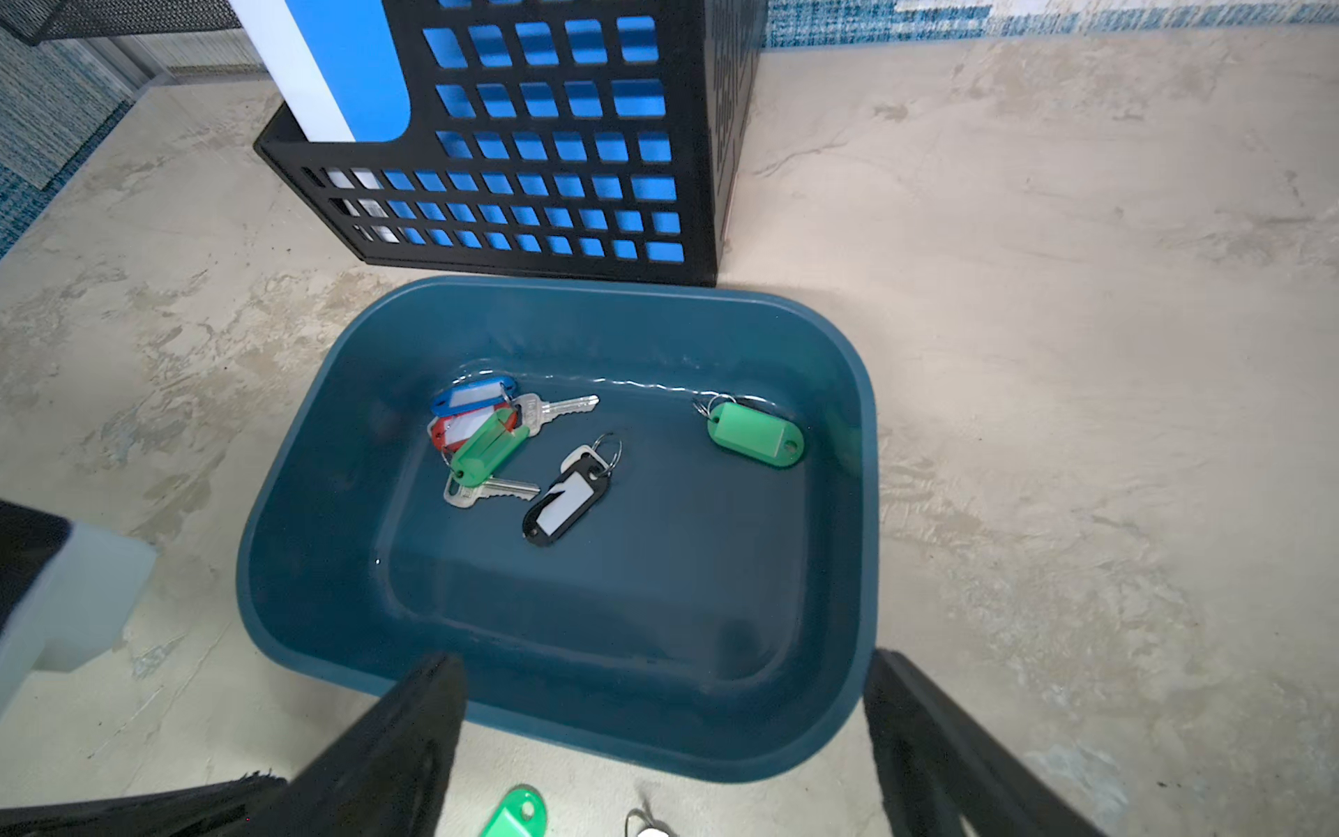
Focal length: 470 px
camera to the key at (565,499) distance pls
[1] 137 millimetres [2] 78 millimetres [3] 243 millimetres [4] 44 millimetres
3

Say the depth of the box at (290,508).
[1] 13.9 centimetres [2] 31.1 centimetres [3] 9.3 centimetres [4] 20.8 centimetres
4

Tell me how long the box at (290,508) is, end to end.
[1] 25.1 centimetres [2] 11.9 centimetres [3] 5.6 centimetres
1

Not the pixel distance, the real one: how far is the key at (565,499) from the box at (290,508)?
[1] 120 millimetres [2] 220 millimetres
1

